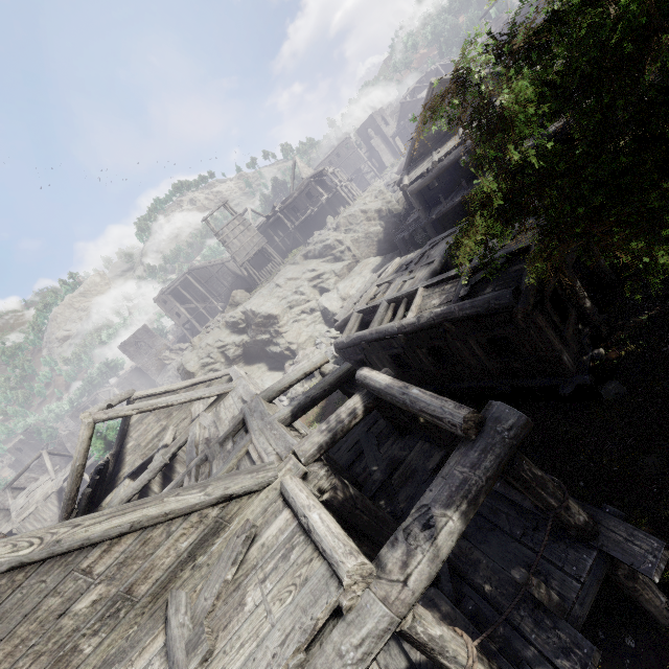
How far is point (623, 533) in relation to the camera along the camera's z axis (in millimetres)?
4609

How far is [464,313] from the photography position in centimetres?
963

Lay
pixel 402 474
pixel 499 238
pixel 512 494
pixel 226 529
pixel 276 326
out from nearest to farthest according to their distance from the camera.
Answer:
1. pixel 226 529
2. pixel 512 494
3. pixel 499 238
4. pixel 402 474
5. pixel 276 326

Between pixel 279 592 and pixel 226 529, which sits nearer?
pixel 279 592

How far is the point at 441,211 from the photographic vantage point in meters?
21.8

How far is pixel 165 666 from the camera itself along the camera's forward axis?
427 centimetres

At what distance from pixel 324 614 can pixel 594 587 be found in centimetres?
379

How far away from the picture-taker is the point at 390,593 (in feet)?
12.6

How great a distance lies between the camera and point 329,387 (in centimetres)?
838

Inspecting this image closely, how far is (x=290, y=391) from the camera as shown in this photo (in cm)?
2284

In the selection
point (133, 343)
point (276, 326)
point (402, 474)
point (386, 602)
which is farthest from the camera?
point (133, 343)

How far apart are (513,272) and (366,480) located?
23.3ft

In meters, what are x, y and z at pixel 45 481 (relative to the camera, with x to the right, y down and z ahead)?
(-29.95, 15.22, 34.66)

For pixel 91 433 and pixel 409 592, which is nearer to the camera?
pixel 409 592

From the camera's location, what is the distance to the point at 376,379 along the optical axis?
5.94 m

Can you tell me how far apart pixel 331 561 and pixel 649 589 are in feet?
16.5

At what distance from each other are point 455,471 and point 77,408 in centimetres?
9538

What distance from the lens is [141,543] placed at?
495 cm

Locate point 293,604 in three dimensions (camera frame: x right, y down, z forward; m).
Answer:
(-0.49, 3.22, 3.99)

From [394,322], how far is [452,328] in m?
2.53

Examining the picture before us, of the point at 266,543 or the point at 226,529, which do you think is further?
the point at 226,529

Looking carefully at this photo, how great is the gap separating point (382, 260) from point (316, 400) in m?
22.6

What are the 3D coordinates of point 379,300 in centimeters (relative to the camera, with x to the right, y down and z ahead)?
(208, -155, 1530)
